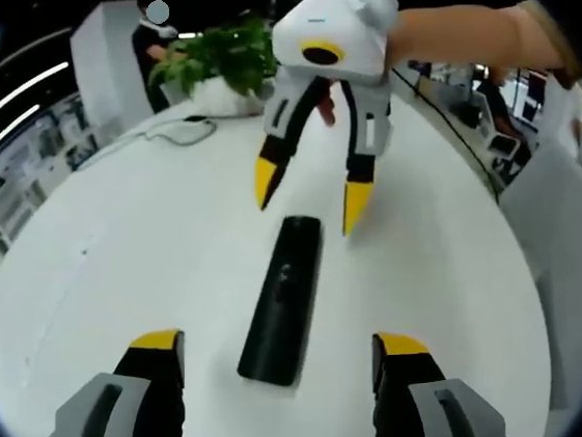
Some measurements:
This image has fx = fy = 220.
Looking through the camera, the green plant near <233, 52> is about 38.8 cm away.
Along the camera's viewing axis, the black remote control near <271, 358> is 12.5 cm out.
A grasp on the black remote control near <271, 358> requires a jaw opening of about 3.8 cm.
